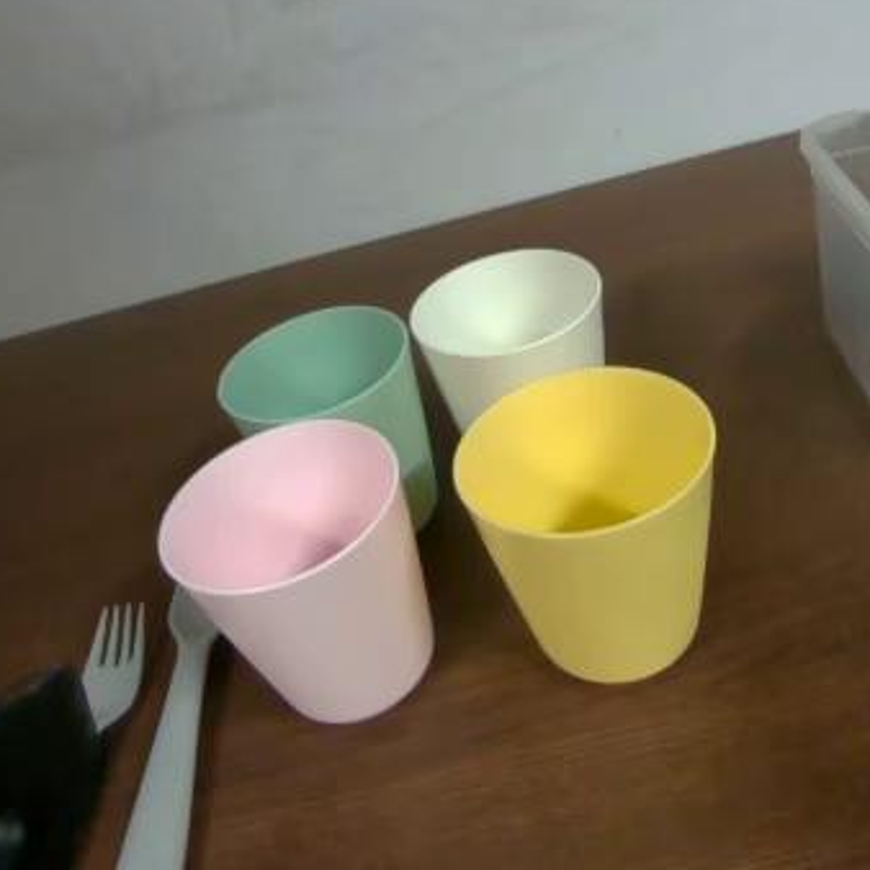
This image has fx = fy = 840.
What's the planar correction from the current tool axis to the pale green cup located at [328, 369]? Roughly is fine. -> left by 3 in, then down by 3 in
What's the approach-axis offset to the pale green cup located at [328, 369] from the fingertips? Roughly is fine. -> 10 in
